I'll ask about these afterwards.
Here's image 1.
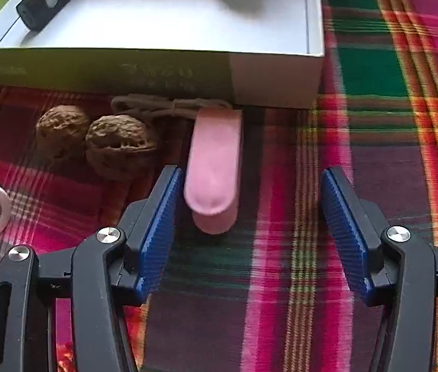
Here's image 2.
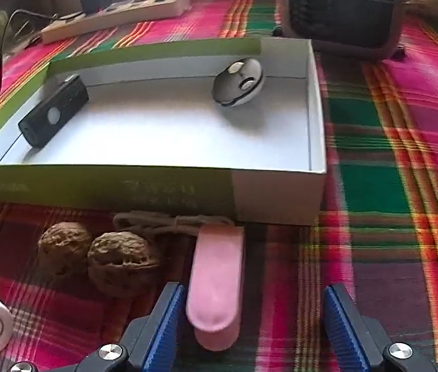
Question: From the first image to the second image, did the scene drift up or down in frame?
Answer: Down.

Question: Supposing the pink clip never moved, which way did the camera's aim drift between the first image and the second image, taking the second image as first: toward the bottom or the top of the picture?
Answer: The bottom.

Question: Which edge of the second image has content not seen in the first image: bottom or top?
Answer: Top.

